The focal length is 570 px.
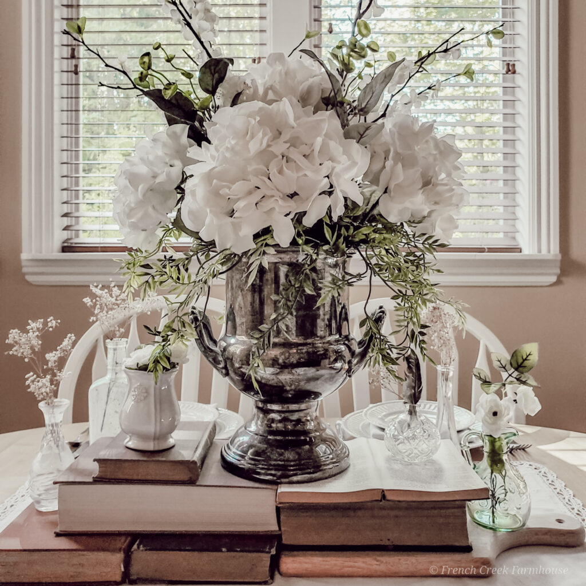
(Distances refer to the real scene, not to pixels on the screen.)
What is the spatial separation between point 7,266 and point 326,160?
169 centimetres

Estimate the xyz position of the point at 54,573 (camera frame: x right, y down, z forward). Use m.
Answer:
(-0.26, 0.31, 0.63)

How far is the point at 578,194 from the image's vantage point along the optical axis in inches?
76.2

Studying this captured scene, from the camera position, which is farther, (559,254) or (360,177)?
(559,254)

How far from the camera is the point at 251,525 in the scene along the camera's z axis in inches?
26.1

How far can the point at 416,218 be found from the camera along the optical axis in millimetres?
673

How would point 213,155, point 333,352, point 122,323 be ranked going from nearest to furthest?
point 213,155 → point 333,352 → point 122,323

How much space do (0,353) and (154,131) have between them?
0.94 m

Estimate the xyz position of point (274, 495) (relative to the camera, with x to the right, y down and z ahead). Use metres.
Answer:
(-0.02, 0.23, 0.66)

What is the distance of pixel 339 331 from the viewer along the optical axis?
2.45ft

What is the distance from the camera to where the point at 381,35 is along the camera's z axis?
6.65ft

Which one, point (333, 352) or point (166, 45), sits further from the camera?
point (166, 45)

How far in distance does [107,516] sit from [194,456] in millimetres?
117

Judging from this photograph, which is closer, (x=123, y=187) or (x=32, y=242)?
(x=123, y=187)

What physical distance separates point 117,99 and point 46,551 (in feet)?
5.67

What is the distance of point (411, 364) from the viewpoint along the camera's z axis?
78 cm

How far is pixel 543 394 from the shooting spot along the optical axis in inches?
77.2

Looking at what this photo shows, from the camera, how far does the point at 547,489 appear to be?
883 millimetres

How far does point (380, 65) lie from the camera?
2102 mm

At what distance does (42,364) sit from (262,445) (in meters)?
1.34

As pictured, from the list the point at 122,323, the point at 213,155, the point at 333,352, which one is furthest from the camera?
the point at 122,323

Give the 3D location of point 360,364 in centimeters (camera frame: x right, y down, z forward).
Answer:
(9, 10, 77)

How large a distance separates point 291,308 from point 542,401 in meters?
1.58
